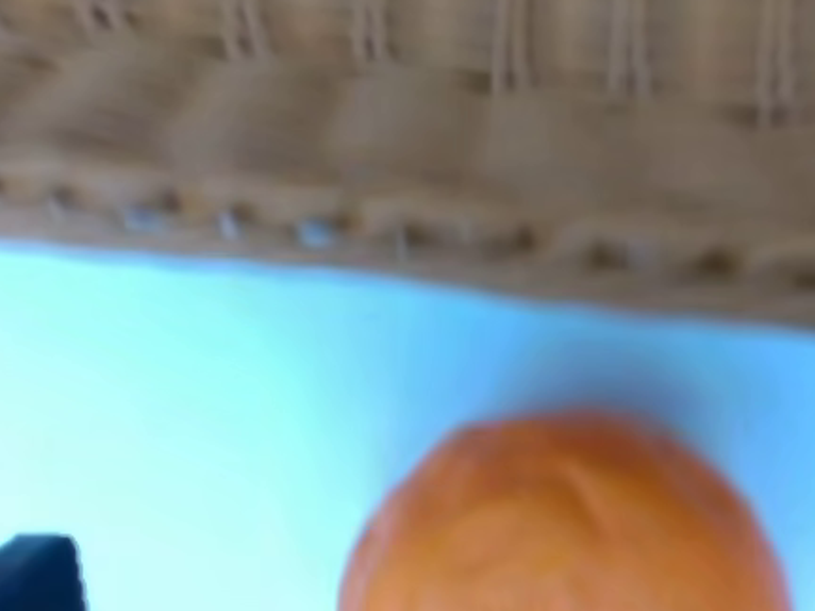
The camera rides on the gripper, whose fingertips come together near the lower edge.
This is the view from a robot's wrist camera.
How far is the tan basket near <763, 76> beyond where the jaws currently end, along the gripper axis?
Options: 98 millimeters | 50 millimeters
98 millimeters
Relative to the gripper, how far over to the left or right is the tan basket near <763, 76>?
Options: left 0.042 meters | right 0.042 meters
right 0.042 meters
